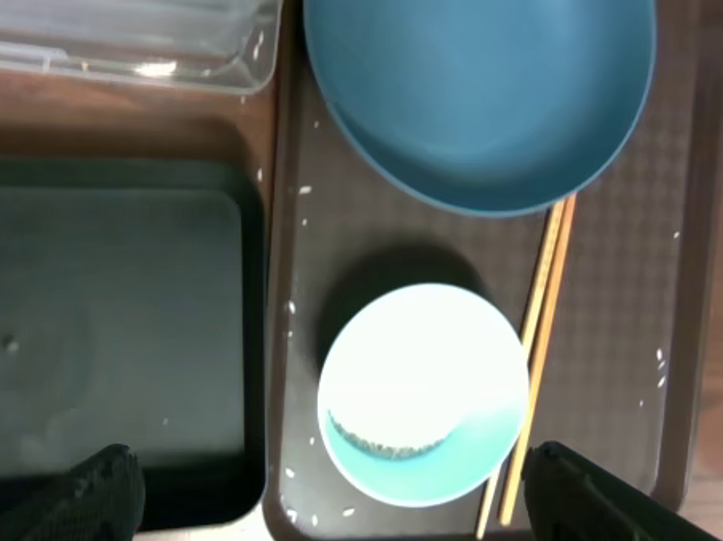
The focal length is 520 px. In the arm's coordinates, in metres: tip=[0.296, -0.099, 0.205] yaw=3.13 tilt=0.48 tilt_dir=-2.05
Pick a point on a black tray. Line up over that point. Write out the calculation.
Black tray: pixel (40, 286)
Going straight down, the gripper lands at: (244, 333)
Offset right in the picture ≈ -0.109 m
Offset up in the picture ≈ 0.027 m
Picture right, in the arm's axes = (cos(yaw), sin(yaw)) = (cos(3.13), sin(3.13)) = (-1.000, 0.012)
Picture up, in the arm's axes = (-sin(yaw), cos(yaw)) = (-0.012, -1.000)
Move = offset right * picture right + offset up * picture up = -0.109 * (-1.000, 0.012) + 0.027 * (-0.012, -1.000) = (0.109, -0.028) m
Goal = tip + move = (0.296, -0.099) + (0.109, -0.028) = (0.405, -0.127) m
Length of the move = sqrt(0.109^2 + (-0.028)^2) = 0.113 m
Lined up to begin with (within 0.02 m)? 0.113 >= 0.02, so no
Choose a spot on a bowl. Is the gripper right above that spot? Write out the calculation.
Bowl: pixel (426, 359)
Going straight down, the gripper lands at: (244, 333)
Offset right in the picture ≈ 0.108 m
Offset up in the picture ≈ -0.017 m
Picture right, in the arm's axes = (cos(yaw), sin(yaw)) = (cos(3.13), sin(3.13)) = (-1.000, 0.012)
Picture up, in the arm's axes = (-sin(yaw), cos(yaw)) = (-0.012, -1.000)
Move = offset right * picture right + offset up * picture up = 0.108 * (-1.000, 0.012) + (-0.017) * (-0.012, -1.000) = (-0.108, 0.018) m
Goal = tip + move = (0.296, -0.099) + (-0.108, 0.018) = (0.188, -0.081) m
Length of the move = sqrt((-0.108)^2 + 0.018^2) = 0.109 m
Lined up (within 0.02 m)? 0.109 >= 0.02, so no
